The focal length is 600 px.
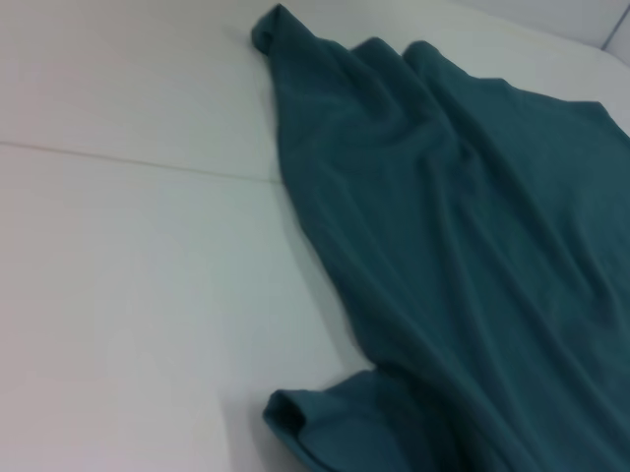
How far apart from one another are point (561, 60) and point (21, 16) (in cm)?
79.0

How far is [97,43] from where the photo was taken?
0.444 meters

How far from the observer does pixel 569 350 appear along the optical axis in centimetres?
34.1

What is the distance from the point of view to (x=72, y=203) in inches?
11.93

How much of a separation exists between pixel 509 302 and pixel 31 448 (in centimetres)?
26.9

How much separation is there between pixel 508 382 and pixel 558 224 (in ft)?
0.702

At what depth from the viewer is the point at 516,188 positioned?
0.485m

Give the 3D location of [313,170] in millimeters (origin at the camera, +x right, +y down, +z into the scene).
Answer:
(3, -47, 403)

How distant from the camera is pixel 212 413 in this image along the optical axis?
0.237 meters

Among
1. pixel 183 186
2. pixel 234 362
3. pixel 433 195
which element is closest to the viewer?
pixel 234 362

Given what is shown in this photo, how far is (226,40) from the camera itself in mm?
535

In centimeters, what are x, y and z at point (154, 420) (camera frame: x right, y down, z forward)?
(-5.8, 6.8, 22.7)

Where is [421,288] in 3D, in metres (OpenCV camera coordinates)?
(0.063, 0.027, 0.334)

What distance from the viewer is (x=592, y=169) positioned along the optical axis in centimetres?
59.7

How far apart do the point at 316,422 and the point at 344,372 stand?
0.114 feet

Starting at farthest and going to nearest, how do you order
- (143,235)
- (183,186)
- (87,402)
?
(183,186)
(143,235)
(87,402)

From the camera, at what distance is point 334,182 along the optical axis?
397mm

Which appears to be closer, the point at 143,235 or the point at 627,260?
the point at 143,235

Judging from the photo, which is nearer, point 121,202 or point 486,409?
point 486,409

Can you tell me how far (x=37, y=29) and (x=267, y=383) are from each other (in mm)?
323

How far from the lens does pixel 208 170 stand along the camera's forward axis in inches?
14.47

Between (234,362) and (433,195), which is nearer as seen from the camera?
(234,362)

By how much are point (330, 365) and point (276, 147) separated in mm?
191
